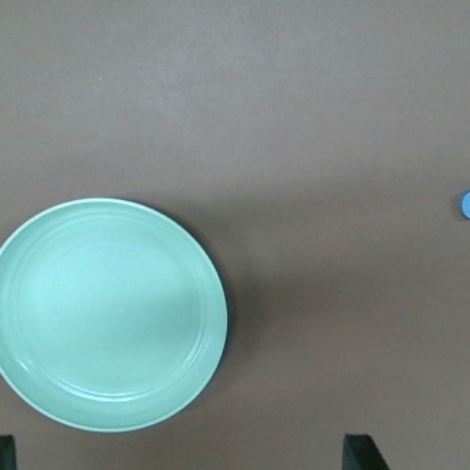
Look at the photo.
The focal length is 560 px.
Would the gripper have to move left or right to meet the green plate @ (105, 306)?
left
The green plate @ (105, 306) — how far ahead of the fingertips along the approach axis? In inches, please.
11.9
